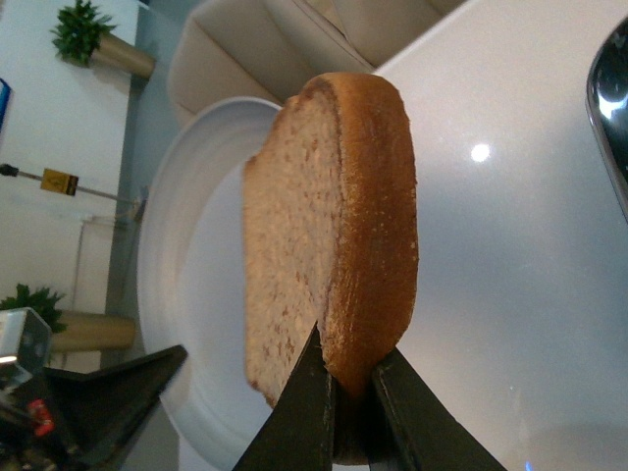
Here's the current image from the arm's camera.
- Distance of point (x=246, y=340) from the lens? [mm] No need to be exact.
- 187 millimetres.
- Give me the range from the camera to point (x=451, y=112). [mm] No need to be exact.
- 471 millimetres.
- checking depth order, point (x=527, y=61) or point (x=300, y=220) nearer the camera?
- Point (x=300, y=220).
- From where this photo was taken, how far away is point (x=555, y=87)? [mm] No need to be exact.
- 390 millimetres.
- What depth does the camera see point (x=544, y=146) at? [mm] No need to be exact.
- 385 millimetres.
